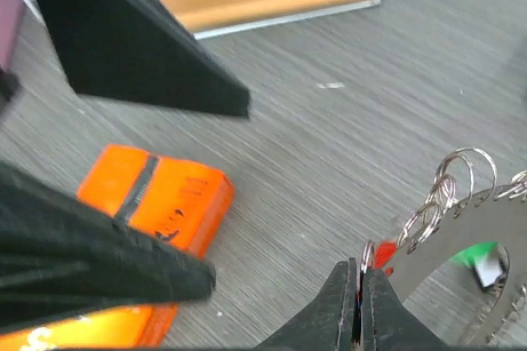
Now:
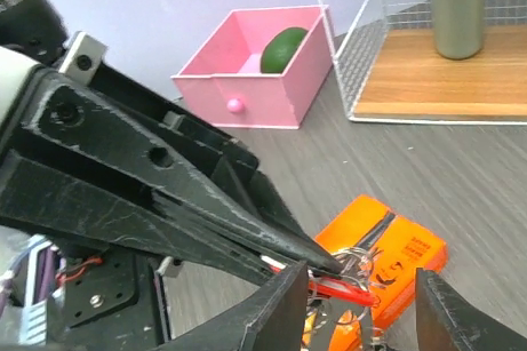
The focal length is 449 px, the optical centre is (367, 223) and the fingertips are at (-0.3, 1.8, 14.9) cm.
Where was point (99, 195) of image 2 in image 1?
out of view
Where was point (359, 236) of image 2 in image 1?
[122, 194]
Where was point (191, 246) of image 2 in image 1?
out of view
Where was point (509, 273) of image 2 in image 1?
[302, 184]
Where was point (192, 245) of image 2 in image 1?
out of view
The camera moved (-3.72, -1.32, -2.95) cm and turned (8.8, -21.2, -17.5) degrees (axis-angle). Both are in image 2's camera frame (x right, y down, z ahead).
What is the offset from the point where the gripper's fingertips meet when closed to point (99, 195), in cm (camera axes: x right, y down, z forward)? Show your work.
In image 1: out of view, so can't triangulate
Estimated depth ~ 16.3 cm
Right of the camera = (x - centre x) * depth / focal length = (99 - 367) * 16.3 / 449 = -9.7 cm
Down from the camera = (y - centre y) * depth / focal length = (195 - 223) * 16.3 / 449 = -1.0 cm
Offset = (right, down, depth) - fingertips = (-9.7, -1.0, 16.3) - (-0.3, 1.8, 14.9) = (-9.4, -2.8, 1.4) cm
Would closing now pinch that exact spot? no
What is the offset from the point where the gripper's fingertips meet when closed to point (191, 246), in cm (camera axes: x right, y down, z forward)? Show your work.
In image 1: out of view, so can't triangulate
Estimated depth ~ 17.1 cm
Right of the camera = (x - centre x) * depth / focal length = (191 - 367) * 17.1 / 449 = -6.7 cm
Down from the camera = (y - centre y) * depth / focal length = (246 - 223) * 17.1 / 449 = 0.9 cm
Offset = (right, down, depth) - fingertips = (-6.7, 0.9, 17.1) - (-0.3, 1.8, 14.9) = (-6.4, -0.9, 2.2) cm
Would closing now pinch that exact spot? no
